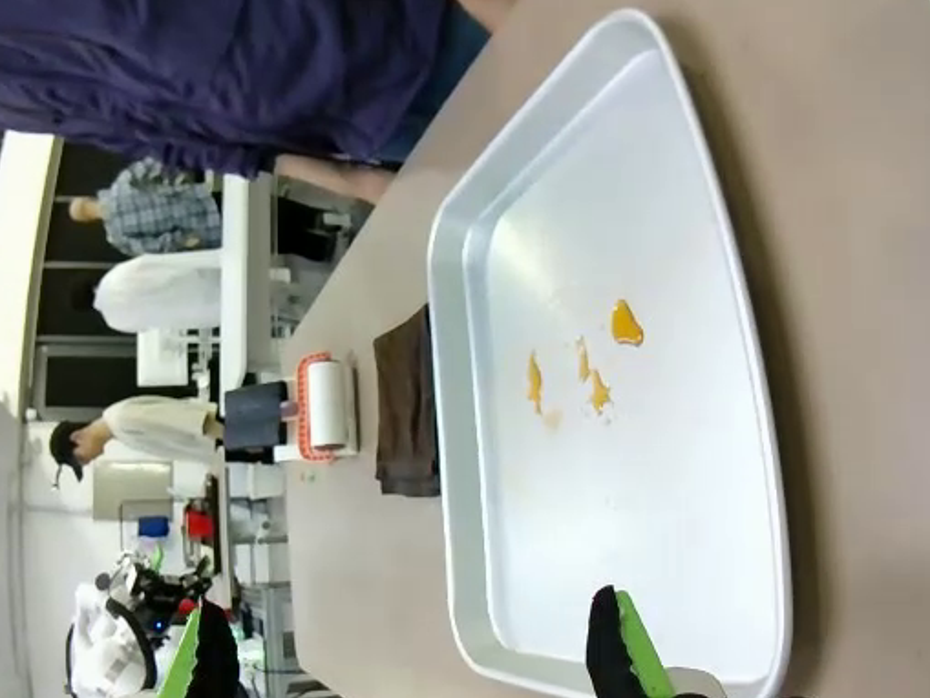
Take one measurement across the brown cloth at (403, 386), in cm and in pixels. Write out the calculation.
Real size ~ 16.6 cm
Endpoints: (401, 325), (409, 495)
Apparent size = sqrt((409 - 401)**2 + (495 - 325)**2) = 170 px
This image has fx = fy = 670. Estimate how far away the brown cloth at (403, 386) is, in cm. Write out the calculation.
Distance from the camera = focal length * real size / apparent size = 670 * 16.6 / 170 = 65.4 cm
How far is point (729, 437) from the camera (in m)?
0.28
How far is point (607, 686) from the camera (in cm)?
11.3
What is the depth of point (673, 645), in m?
0.30
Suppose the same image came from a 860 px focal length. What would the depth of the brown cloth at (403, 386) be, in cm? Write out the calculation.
Distance from the camera = focal length * real size / apparent size = 860 * 16.6 / 170 = 84.0 cm
